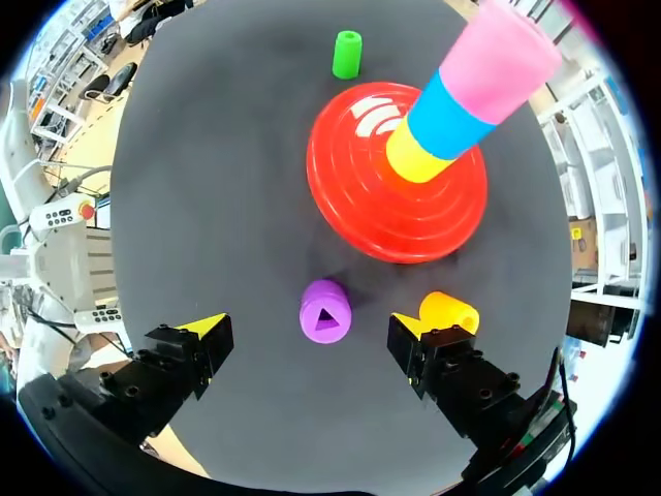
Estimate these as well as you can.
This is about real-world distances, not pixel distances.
How much distance lies between the spot at column 273, row 388 and the spot at column 195, row 212, point to point?
18.6cm.
Give me the depth of the spot at column 434, row 311.
14.8cm.
How much farther from the camera is the spot at column 191, row 130 than the spot at column 466, row 187?
3.6cm.
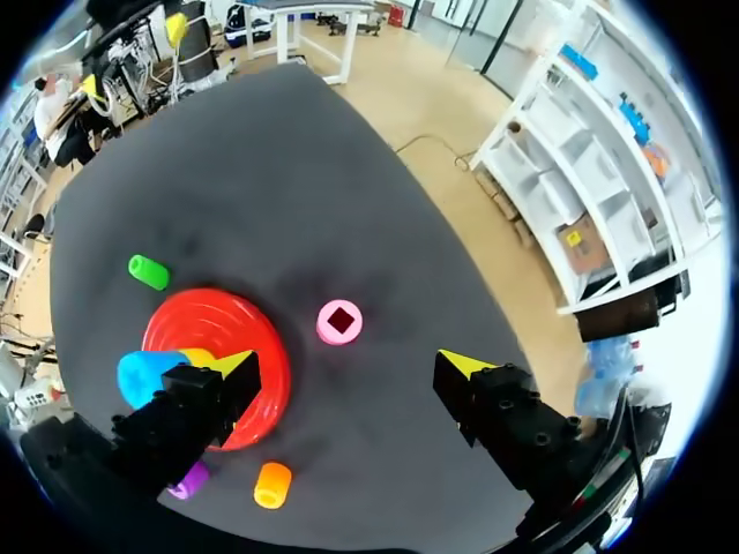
How much distance lies between the spot at column 445, row 246 and the spot at column 403, row 181, point to point?
10.4cm.
Give me the depth of the spot at column 471, row 253.
111.6cm.
How much farther from the camera is the spot at column 450, row 200 than the spot at column 403, row 181?
88.1cm.
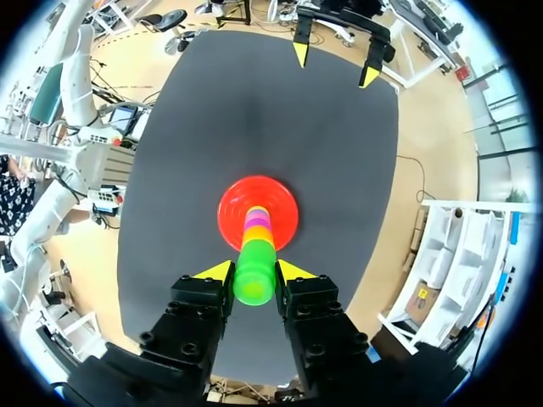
How much distance lies between the spot at column 204, row 52 and the spot at column 147, row 253, point to point?
59.6cm.
Give me the depth of the spot at column 147, row 253.
40.0cm.
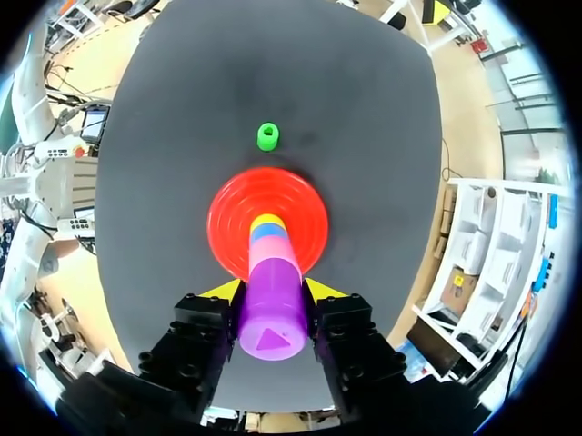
How much distance lies between the spot at column 312, row 62 and the spot at column 427, row 252, point to point?
146.6cm.
Give me the depth of the spot at column 174, row 90.
23.6cm.
